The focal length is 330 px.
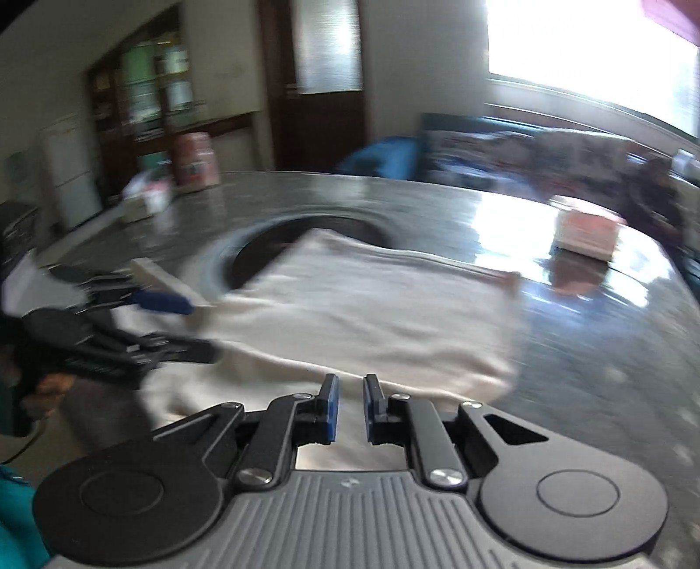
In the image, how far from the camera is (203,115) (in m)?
2.171

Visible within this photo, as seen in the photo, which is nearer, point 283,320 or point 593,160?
point 283,320

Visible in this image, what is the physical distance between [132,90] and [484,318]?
4535 millimetres

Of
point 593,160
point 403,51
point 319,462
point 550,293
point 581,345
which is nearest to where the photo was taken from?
point 319,462

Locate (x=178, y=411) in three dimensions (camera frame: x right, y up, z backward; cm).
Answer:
(-13.1, -8.3, -21.5)

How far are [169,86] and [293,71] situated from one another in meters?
1.434

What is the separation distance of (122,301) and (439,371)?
0.847ft

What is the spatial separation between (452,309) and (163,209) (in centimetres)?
67.9

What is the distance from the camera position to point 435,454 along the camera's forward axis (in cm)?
6.4

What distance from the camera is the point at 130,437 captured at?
205 mm

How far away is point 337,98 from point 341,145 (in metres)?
0.378

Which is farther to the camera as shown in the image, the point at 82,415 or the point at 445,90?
the point at 445,90

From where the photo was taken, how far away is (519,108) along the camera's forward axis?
1.880 metres

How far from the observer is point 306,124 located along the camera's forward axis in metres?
2.265

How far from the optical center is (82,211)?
2828 mm

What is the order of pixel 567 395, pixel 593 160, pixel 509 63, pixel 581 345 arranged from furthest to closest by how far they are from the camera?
pixel 509 63 > pixel 593 160 > pixel 581 345 > pixel 567 395

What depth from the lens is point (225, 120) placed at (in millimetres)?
1913

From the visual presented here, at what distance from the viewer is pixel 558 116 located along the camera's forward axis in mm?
1778

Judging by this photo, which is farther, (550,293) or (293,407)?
(550,293)

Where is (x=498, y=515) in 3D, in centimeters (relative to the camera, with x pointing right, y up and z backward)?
(2.5, -3.6, -4.2)

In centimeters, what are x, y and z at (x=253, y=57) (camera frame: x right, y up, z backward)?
(-73.3, 188.3, -188.3)

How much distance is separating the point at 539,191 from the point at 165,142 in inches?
95.05

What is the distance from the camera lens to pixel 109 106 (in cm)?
266.4
